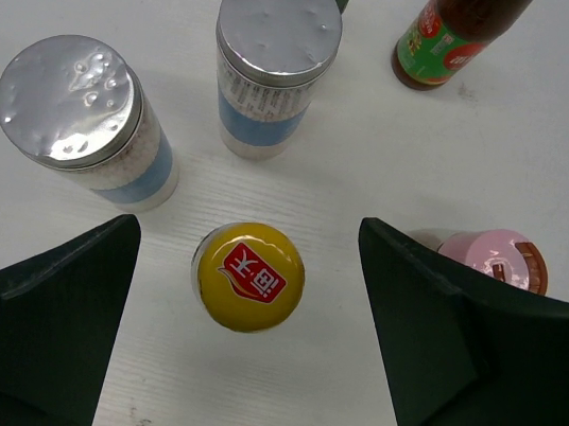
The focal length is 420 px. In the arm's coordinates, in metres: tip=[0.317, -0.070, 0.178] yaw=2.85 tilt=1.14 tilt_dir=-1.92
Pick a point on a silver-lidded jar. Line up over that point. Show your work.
Silver-lidded jar: pixel (67, 103)
Going straight down, the gripper lands at: (248, 225)
Gap right in the image ≈ -0.073 m
Gap up in the image ≈ 0.050 m
Image right, in the arm's axes = (cos(yaw), sin(yaw)) = (cos(2.85), sin(2.85)) = (-0.958, 0.287)
Image up, in the arm's axes = (-sin(yaw), cos(yaw)) = (-0.287, -0.958)
Move = gap right × image right + gap up × image up = -0.073 × (-0.958, 0.287) + 0.050 × (-0.287, -0.958) = (0.056, -0.069) m
New position = tip + move = (0.317, -0.070) + (0.056, -0.069) = (0.373, -0.139) m
Distance to move = √(0.056² + (-0.069)²) = 0.089 m
Lined up already (within 0.02 m)? 0.089 ≥ 0.02, so no
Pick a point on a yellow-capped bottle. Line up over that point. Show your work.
Yellow-capped bottle: pixel (246, 274)
Going straight down, the gripper lands at: (248, 225)
Gap right in the image ≈ -0.002 m
Gap up in the image ≈ -0.017 m
Image right, in the arm's axes = (cos(yaw), sin(yaw)) = (cos(2.85), sin(2.85)) = (-0.958, 0.287)
Image up, in the arm's axes = (-sin(yaw), cos(yaw)) = (-0.287, -0.958)
Move = gap right × image right + gap up × image up = -0.002 × (-0.958, 0.287) + (-0.017) × (-0.287, -0.958) = (0.007, 0.016) m
New position = tip + move = (0.317, -0.070) + (0.007, 0.016) = (0.324, -0.054) m
Distance to move = √(0.007² + 0.016²) = 0.017 m
Lined up already (within 0.02 m)? 0.017 < 0.02, so yes
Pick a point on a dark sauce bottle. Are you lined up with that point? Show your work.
Dark sauce bottle: pixel (460, 23)
Going straight down, the gripper lands at: (248, 225)
Gap right in the image ≈ 0.139 m
Gap up in the image ≈ 0.142 m
Image right, in the arm's axes = (cos(yaw), sin(yaw)) = (cos(2.85), sin(2.85)) = (-0.958, 0.287)
Image up, in the arm's axes = (-sin(yaw), cos(yaw)) = (-0.287, -0.958)
Move = gap right × image right + gap up × image up = 0.139 × (-0.958, 0.287) + 0.142 × (-0.287, -0.958) = (-0.174, -0.096) m
New position = tip + move = (0.317, -0.070) + (-0.174, -0.096) = (0.143, -0.166) m
Distance to move = √((-0.174)² + (-0.096)²) = 0.199 m
Lined up (within 0.02 m)? 0.199 ≥ 0.02, so no
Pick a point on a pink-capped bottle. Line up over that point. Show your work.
Pink-capped bottle: pixel (497, 259)
Going straight down, the gripper lands at: (248, 225)
Gap right in the image ≈ 0.135 m
Gap up in the image ≈ -0.007 m
Image right, in the arm's axes = (cos(yaw), sin(yaw)) = (cos(2.85), sin(2.85)) = (-0.958, 0.287)
Image up, in the arm's axes = (-sin(yaw), cos(yaw)) = (-0.287, -0.958)
Move = gap right × image right + gap up × image up = 0.135 × (-0.958, 0.287) + (-0.007) × (-0.287, -0.958) = (-0.127, 0.045) m
New position = tip + move = (0.317, -0.070) + (-0.127, 0.045) = (0.190, -0.025) m
Distance to move = √((-0.127)² + 0.045²) = 0.135 m
Lined up already (within 0.02 m)? 0.135 ≥ 0.02, so no
